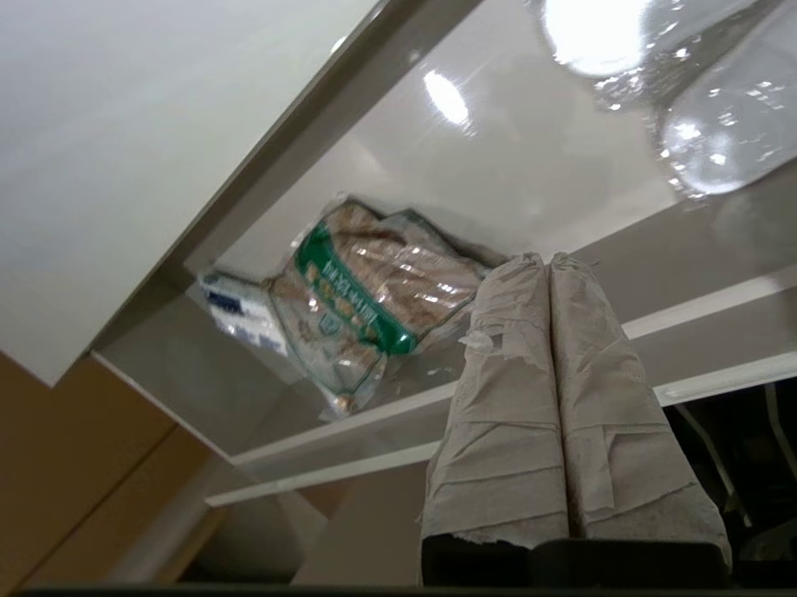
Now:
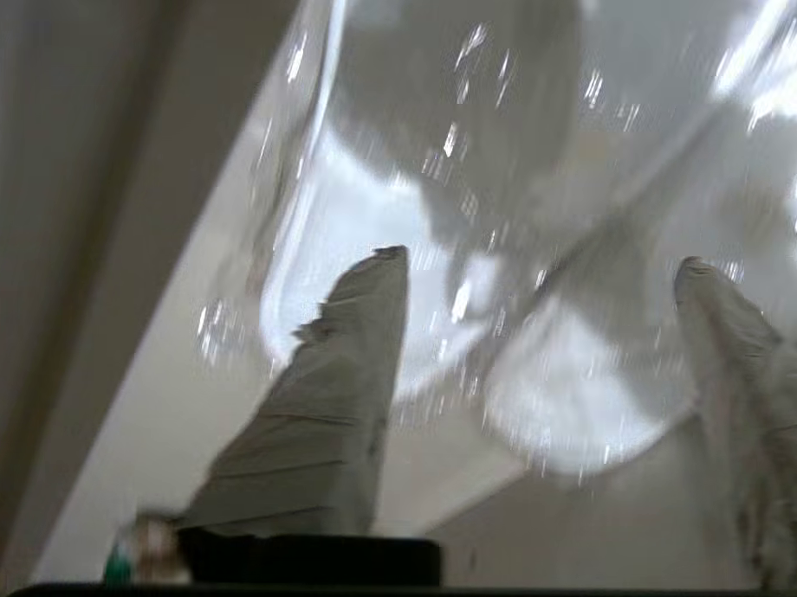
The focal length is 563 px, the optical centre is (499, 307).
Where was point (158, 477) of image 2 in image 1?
[378, 153]
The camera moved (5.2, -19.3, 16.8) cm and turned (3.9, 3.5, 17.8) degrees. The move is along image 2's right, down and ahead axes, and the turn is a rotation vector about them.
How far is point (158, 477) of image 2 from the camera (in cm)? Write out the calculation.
In image 1: (378, 153)
Lens distortion: small
Without the rotation = (378, 153) rotated by (-3.9, -3.5, -17.8) degrees = (308, 240)
Disparity in y = 240 - 477 = -237 px
Pixels from centre = 240 - 307 = -67 px
Depth = (focal length × move down - pixels from centre × move ahead) / disparity = (563 × (-19.3) - (-67) × 16.8) / (-237) = (-10865.9 - (-1125.6)) / (-237) = -9740.3 / (-237) = 41.1 cm
